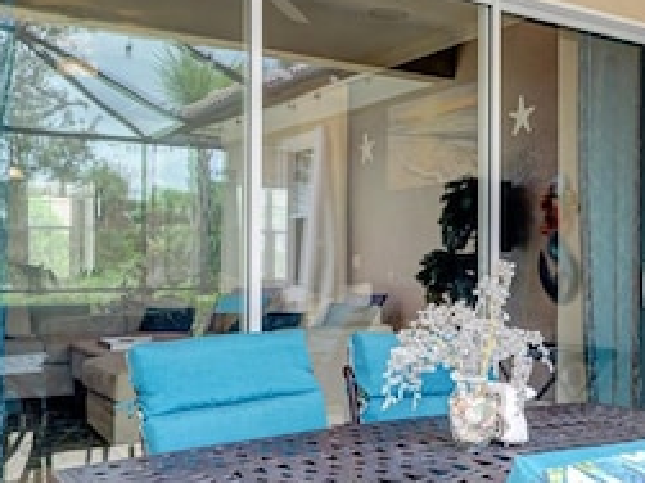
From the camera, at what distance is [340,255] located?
153 inches

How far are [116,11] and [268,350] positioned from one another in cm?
150

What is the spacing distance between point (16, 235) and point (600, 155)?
9.59ft

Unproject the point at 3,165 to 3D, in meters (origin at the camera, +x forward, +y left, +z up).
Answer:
(3.23, 1.05, 0.25)

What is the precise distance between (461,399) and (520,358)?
0.70ft

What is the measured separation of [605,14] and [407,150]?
135cm

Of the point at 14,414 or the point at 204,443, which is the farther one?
the point at 14,414

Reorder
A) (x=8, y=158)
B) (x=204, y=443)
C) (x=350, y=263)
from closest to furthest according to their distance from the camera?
(x=204, y=443) < (x=8, y=158) < (x=350, y=263)

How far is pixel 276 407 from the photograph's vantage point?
2.63m

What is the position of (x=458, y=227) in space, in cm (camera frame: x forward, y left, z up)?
(414, -67, 7)

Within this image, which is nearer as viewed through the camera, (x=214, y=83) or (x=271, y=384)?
(x=271, y=384)

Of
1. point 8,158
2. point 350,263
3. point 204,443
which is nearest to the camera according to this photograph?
point 204,443

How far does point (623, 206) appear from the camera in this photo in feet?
15.2

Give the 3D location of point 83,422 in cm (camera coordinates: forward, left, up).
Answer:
(337, 84, -67)

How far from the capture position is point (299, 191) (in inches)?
147

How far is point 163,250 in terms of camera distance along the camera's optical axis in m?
3.44

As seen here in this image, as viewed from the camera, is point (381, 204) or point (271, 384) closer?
point (271, 384)

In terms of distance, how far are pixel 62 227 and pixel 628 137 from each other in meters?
3.02

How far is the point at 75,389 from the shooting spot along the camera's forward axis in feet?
11.0

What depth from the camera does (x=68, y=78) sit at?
11.0ft

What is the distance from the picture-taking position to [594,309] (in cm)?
451

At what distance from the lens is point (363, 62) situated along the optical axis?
3.99 meters

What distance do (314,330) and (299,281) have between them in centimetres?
23
